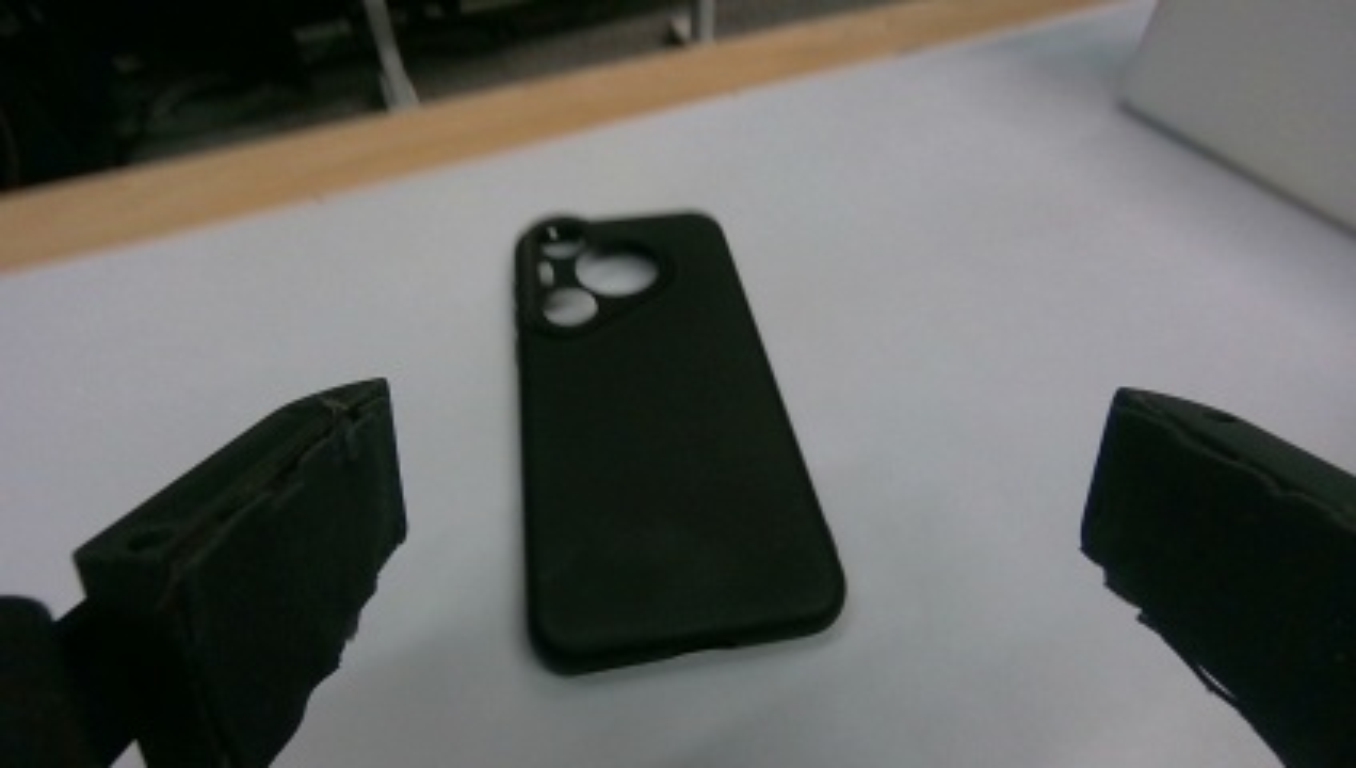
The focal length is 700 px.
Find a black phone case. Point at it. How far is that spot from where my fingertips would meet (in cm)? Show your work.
Where the fingertips would meet: at (737, 431), depth ≈ 11.4 cm
Black phone case: at (679, 542), depth ≈ 17.4 cm
Ahead = object depth - fingertip depth = 17.4 - 11.4 = 6.0 cm
Right of the fingertips ≈ -0.9 cm
Down from the fingertips ≈ 3.2 cm
Distance = sqrt(ahead^2 + right^2 + down^2) = sqrt(6.0^2 + (-0.9)^2 + 3.2^2) = 6.9 cm
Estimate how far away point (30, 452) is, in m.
0.199
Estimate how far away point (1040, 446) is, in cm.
20.8
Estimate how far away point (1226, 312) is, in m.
0.249
